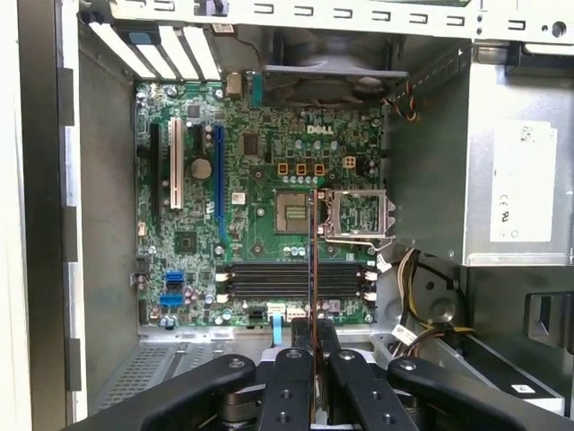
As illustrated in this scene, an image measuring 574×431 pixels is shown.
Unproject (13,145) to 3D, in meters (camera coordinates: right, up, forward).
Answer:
(-0.274, 0.073, 0.349)

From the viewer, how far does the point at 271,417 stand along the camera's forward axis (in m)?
0.081

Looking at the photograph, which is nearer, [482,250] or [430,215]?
[482,250]

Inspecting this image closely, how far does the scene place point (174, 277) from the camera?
35.0 cm

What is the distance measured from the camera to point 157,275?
1.166ft

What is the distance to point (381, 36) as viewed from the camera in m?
0.207

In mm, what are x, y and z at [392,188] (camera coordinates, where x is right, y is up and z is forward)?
(105, 32, 355)

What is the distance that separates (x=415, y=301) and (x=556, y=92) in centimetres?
24.0

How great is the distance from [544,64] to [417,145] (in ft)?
0.337

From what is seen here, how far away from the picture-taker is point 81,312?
0.205 meters

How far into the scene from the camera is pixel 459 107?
23.2 centimetres

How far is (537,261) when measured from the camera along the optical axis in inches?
9.22

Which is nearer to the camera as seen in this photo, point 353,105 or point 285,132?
point 353,105

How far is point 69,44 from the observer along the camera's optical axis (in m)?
0.193

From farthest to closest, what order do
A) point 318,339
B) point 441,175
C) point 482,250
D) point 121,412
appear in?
point 441,175 → point 482,250 → point 318,339 → point 121,412

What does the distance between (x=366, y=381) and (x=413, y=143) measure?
24.8 centimetres

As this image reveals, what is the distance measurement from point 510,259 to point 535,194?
0.046 m

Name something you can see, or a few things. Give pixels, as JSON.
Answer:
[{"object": "ram", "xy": [313, 252]}]
